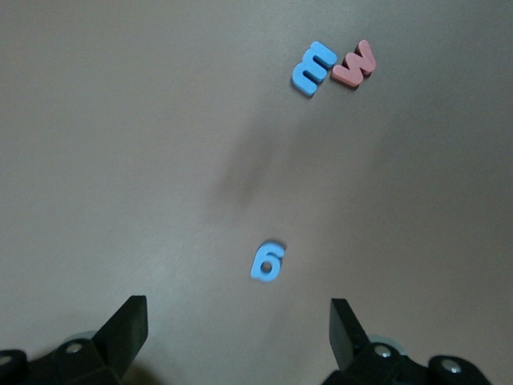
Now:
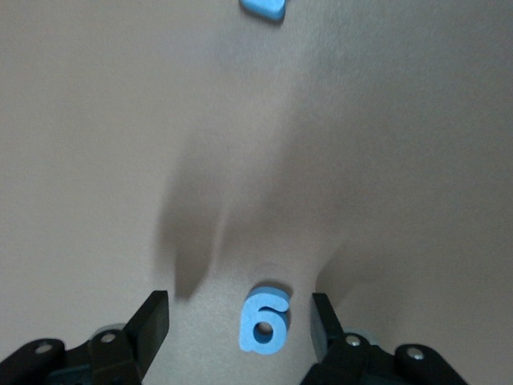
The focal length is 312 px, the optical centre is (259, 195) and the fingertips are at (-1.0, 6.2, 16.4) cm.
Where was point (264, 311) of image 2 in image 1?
[269, 255]
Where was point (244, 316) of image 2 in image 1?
[256, 257]
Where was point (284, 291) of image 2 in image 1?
[282, 246]
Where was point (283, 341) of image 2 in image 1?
[277, 274]
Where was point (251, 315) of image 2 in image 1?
[261, 257]
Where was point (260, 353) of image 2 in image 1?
[262, 280]
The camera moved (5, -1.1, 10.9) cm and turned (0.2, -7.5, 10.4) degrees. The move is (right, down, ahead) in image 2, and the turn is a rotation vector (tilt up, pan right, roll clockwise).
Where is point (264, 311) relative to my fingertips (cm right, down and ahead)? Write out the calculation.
In image 1: (269, 255)
Lens distortion: small
With the camera's turn undone = (269, 255) rotated by (-0.2, 7.5, -10.4) degrees = (321, 250)
Parallax in y = 250 - 311 = -61 px
Pixels from centre = 250 - 195 = 55 px
Depth = (focal length * move down - pixels from centre * move ahead) / parallax = (312 * (-1.1) - 55 * 10.9) / (-61) = (-343.2 - 599.5) / (-61) = -942.7 / (-61) = 15.5 cm
Right of the camera = (x - centre x) * depth / focal length = (264 - 259) * 15.5 / 312 = 0.2 cm
Down from the camera = (y - centre y) * depth / focal length = (311 - 195) * 15.5 / 312 = 5.8 cm
Offset = (right, down, depth) - fingertips = (0.2, 5.8, 15.5) - (-1.0, 6.2, 16.4) = (1.2, -0.4, -0.9) cm
Is that point where the fingertips would close? yes
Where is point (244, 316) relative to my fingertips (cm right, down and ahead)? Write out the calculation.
In image 1: (256, 257)
Lens distortion: small
With the camera's turn undone = (256, 257) rotated by (-0.2, 7.5, -10.4) degrees = (308, 255)
Parallax in x = 308 - 244 = 64 px
Pixels from centre = 308 - 259 = 49 px
Depth = (focal length * move right - pixels from centre * move ahead) / parallax = (312 * 5 - 49 * 10.9) / 64 = (1560 - 534.1) / 64 = 1025.9 / 64 = 16.0 cm
Right of the camera = (x - centre x) * depth / focal length = (244 - 259) * 16.0 / 312 = -0.8 cm
Down from the camera = (y - centre y) * depth / focal length = (316 - 195) * 16.0 / 312 = 6.2 cm
Offset = (right, down, depth) - fingertips = (-0.8, 6.2, 16.0) - (-1.0, 6.2, 16.4) = (0.2, 0.0, -0.4) cm
Is that point where the fingertips would close? yes
